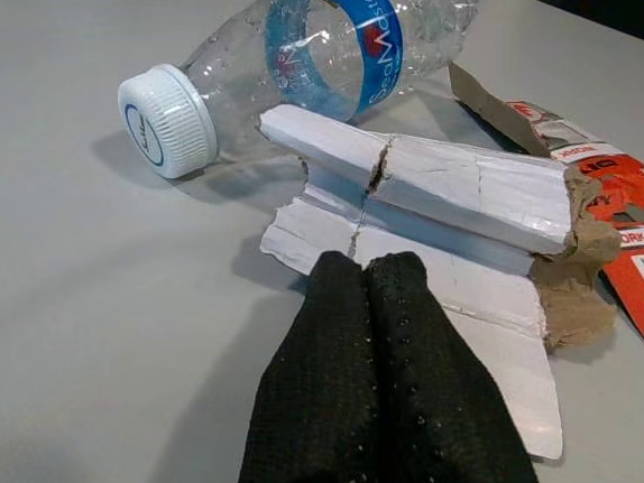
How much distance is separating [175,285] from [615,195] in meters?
0.158

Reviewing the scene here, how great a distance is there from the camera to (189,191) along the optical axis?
0.456 feet

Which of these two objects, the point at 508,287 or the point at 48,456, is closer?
the point at 48,456

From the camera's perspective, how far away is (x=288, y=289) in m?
0.120

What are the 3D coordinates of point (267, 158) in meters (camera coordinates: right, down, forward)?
(-0.019, -0.029, 0.159)

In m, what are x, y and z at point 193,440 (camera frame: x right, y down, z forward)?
(-0.024, 0.037, 0.085)

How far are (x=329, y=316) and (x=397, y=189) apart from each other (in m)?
0.061

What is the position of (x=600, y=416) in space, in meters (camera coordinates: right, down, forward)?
(0.068, 0.043, 0.108)

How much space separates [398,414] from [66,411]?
0.063m

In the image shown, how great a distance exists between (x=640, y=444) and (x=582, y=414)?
0.013m

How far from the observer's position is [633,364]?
0.403ft

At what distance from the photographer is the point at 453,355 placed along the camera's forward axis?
65 mm

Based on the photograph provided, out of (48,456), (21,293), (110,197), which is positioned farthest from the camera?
(110,197)

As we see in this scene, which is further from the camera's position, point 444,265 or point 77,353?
point 444,265

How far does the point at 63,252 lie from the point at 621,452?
140 mm

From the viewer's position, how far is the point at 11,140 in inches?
5.53

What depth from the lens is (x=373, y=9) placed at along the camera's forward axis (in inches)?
5.97

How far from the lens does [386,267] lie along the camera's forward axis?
99 millimetres

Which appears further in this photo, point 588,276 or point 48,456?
point 588,276

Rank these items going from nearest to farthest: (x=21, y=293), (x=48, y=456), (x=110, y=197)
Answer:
(x=48, y=456) → (x=21, y=293) → (x=110, y=197)

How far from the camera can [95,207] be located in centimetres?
12.7

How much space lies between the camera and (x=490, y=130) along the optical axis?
0.217 metres

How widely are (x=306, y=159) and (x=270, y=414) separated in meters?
0.081
